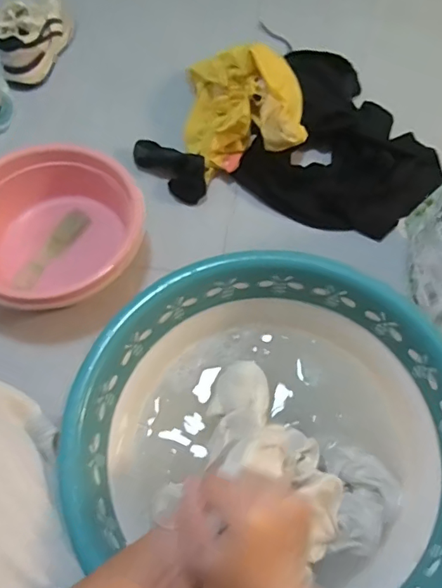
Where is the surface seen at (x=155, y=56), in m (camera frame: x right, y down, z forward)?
(-0.268, -0.976, 2.126)

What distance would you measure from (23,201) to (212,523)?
766 mm

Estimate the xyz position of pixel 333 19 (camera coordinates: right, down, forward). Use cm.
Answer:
(42.2, -102.4, 191.7)

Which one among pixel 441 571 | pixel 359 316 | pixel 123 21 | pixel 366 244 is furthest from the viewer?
pixel 123 21

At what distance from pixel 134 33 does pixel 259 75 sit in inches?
50.79

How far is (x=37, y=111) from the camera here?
6.829 feet

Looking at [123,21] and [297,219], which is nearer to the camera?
[297,219]

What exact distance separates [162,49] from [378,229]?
154.2 centimetres

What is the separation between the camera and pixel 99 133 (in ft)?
7.303

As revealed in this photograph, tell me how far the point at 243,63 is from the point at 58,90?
1.311m

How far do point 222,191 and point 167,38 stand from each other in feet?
4.488

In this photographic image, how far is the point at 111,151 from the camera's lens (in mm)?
2301

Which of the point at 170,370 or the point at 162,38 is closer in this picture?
the point at 170,370

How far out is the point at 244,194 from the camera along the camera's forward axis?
39.99 inches

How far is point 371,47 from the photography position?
1.785m

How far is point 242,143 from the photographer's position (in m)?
0.993

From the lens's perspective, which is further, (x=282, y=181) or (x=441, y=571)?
(x=282, y=181)

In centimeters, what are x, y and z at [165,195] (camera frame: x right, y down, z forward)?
(-10.9, -19.3, 100.1)

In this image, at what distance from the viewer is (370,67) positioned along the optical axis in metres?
1.789

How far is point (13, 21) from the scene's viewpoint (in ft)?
3.624

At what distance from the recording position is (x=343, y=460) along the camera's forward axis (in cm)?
50.4

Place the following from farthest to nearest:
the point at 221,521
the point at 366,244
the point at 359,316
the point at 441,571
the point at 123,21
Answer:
1. the point at 123,21
2. the point at 366,244
3. the point at 359,316
4. the point at 441,571
5. the point at 221,521

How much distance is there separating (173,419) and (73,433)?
0.393 feet
